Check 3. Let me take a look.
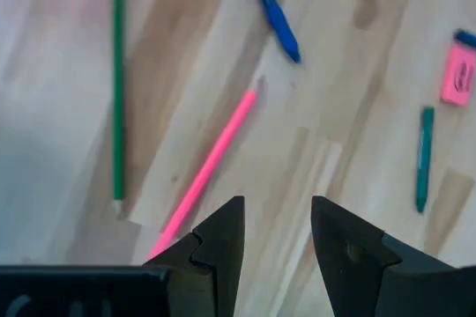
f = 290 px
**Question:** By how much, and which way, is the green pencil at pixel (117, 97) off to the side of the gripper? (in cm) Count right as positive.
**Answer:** -11.0

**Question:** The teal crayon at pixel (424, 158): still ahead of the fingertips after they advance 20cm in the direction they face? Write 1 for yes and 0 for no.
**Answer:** 0

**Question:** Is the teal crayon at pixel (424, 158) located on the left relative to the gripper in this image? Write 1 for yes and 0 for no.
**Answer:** 0

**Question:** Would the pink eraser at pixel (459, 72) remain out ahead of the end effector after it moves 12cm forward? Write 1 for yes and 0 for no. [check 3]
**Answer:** 1

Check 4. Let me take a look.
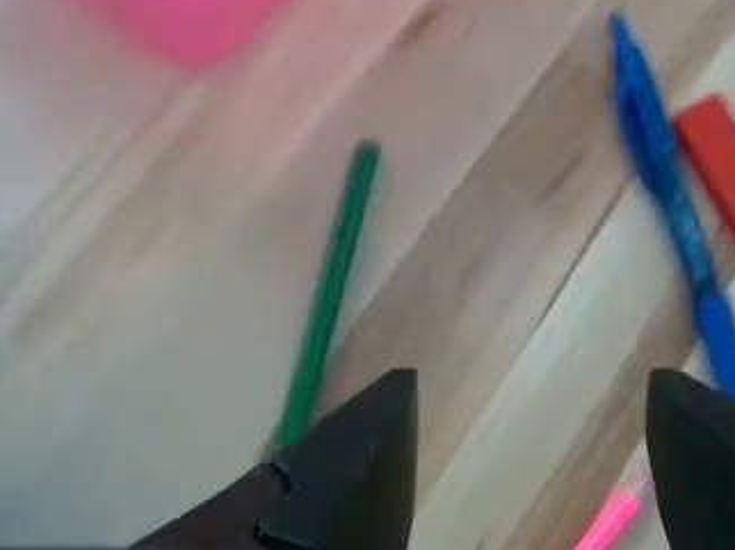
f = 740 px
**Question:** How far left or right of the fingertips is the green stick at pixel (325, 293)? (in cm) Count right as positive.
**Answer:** -5.3

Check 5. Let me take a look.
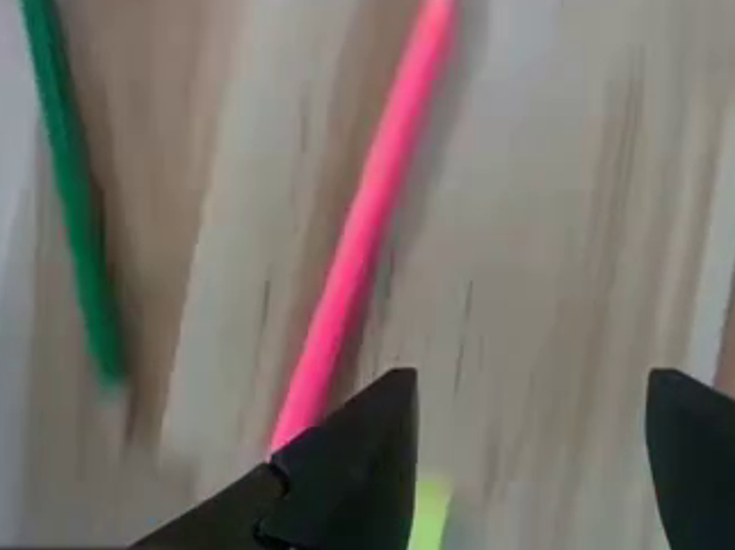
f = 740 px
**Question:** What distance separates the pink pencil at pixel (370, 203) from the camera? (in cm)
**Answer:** 18.0

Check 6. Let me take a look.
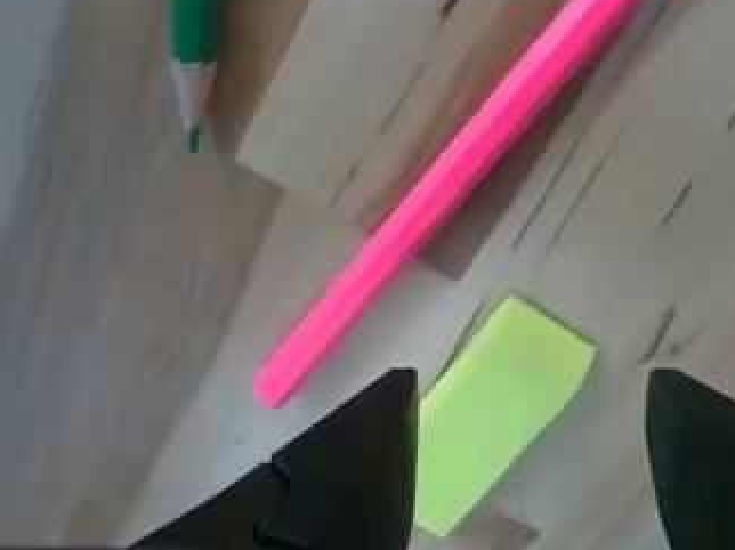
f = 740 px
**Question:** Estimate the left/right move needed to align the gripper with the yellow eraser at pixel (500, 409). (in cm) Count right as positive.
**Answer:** -0.6

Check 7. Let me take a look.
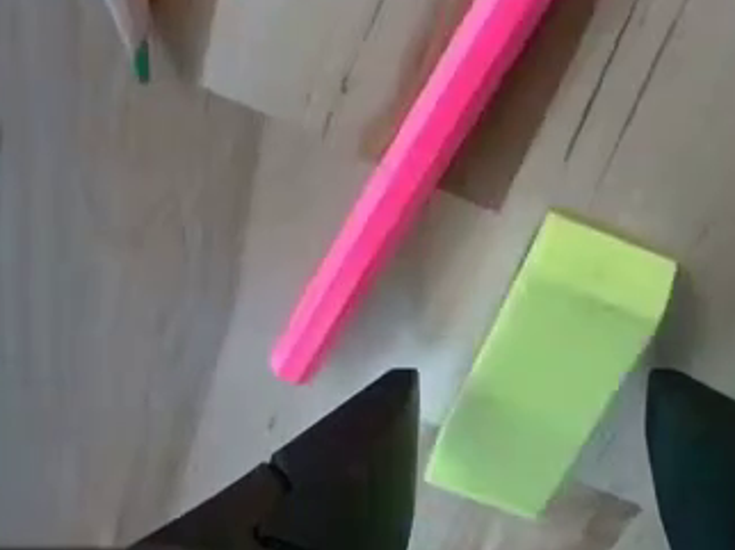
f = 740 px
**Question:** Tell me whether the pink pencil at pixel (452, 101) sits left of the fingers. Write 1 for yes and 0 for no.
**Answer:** 1

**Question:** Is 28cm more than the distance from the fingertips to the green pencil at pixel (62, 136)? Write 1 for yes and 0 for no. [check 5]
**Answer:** 1

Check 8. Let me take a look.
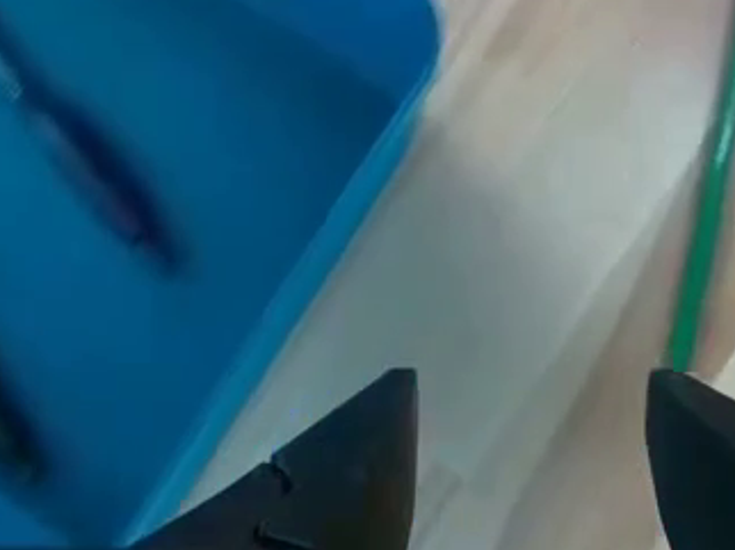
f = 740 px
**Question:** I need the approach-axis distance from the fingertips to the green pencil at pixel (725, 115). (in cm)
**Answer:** 13.4

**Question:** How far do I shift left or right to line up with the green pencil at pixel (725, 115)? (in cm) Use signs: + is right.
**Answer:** 6.5

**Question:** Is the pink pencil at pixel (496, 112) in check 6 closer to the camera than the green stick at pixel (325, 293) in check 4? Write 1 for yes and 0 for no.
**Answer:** 1

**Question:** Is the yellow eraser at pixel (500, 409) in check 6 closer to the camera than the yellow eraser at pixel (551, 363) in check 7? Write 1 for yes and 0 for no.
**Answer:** 0

